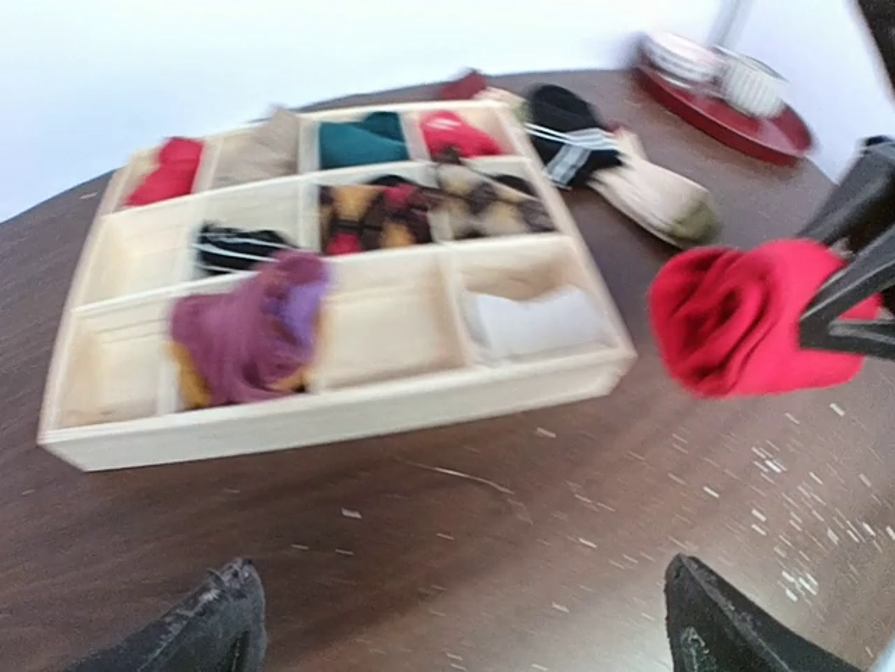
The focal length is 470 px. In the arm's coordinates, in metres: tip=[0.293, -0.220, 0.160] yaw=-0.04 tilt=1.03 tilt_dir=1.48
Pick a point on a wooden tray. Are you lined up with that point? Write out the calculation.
Wooden tray: pixel (399, 367)
Going straight down, the gripper lands at: (441, 611)
Gap right in the image ≈ -0.030 m
Gap up in the image ≈ 0.141 m
Image right, in the arm's axes = (cos(yaw), sin(yaw)) = (cos(-0.04), sin(-0.04)) = (0.999, -0.040)
Image up, in the arm's axes = (-sin(yaw), cos(yaw)) = (0.040, 0.999)
Move = gap right · image right + gap up · image up = -0.030 · (0.999, -0.040) + 0.141 · (0.040, 0.999) = (-0.024, 0.142) m
Goal = tip + move = (0.293, -0.220) + (-0.024, 0.142) = (0.269, -0.078) m
Distance to move = √((-0.024)² + 0.142²) = 0.144 m
Lined up (within 0.02 m)? 0.144 ≥ 0.02, so no
